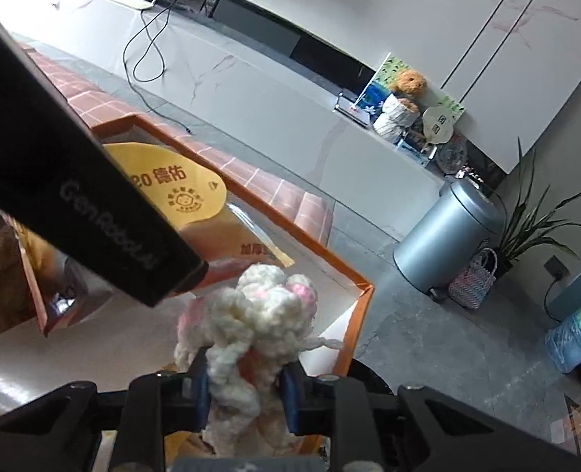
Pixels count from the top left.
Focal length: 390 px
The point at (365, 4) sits 132.0 cm from the camera.
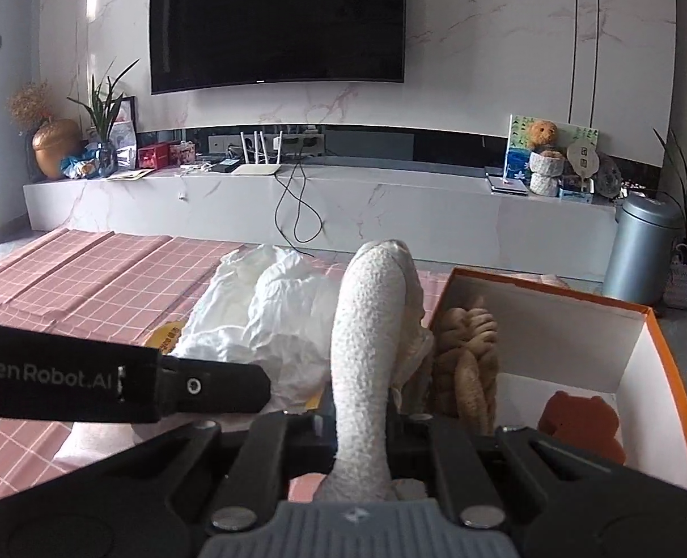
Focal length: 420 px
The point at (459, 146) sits 165.7 cm from the camera.
